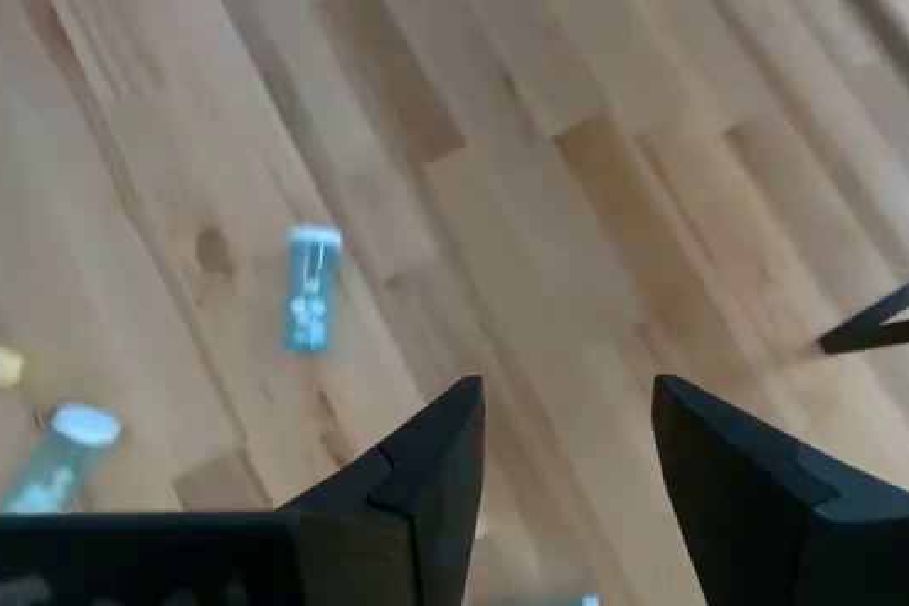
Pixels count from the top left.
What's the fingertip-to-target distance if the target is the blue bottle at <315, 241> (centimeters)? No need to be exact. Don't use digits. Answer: Twenty-three centimetres
